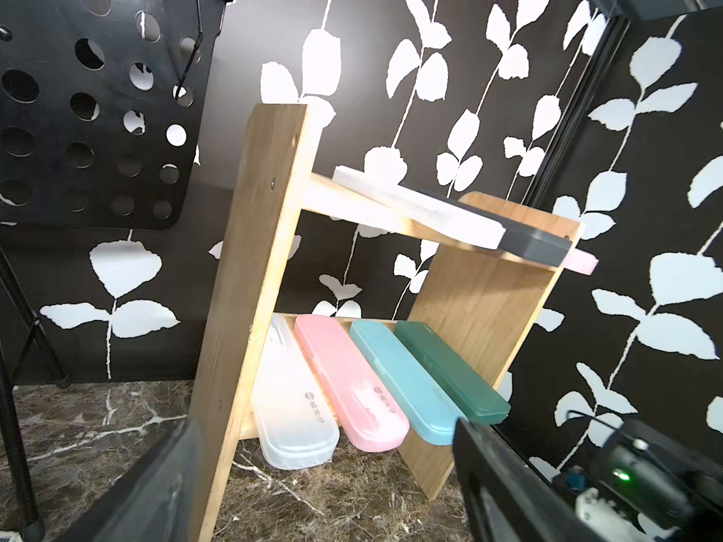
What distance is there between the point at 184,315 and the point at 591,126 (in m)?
1.020

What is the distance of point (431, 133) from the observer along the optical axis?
65.6 cm

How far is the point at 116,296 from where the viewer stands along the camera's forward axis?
1.553 feet

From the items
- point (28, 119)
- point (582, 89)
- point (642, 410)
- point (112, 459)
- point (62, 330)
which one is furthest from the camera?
point (582, 89)

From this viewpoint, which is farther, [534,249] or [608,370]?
[608,370]

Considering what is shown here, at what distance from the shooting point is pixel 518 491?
7.3cm

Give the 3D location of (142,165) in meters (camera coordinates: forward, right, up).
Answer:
(0.318, -0.250, 0.112)

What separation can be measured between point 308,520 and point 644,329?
28.82 inches

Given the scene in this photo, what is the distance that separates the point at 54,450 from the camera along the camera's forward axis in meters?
0.374

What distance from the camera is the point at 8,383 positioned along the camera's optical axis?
0.269m

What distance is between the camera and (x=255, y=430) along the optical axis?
0.285m

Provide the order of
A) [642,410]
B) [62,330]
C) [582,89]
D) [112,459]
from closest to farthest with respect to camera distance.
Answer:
[112,459], [62,330], [642,410], [582,89]

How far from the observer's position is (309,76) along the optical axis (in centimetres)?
49.1

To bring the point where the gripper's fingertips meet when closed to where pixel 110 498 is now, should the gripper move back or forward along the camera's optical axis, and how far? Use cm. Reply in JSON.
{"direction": "back", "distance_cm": 3.8}

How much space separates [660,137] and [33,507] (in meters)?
1.164

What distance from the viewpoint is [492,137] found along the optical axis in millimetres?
745

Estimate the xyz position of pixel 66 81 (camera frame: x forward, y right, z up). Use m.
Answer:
(0.245, -0.269, 0.162)

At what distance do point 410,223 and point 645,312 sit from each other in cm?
68.4

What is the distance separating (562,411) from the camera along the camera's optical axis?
0.784 meters

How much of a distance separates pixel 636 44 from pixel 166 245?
108.7 centimetres

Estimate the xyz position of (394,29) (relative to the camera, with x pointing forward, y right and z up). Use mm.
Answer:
(533, 55, 398)

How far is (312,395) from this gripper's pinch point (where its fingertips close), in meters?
0.239

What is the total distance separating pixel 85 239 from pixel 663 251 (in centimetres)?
105.6

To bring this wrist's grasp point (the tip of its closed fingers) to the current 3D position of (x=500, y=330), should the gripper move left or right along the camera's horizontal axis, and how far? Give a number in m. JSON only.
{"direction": "right", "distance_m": 0.215}

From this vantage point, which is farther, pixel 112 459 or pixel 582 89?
pixel 582 89

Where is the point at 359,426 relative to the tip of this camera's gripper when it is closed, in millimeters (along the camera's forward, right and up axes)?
(216, 5, -98)
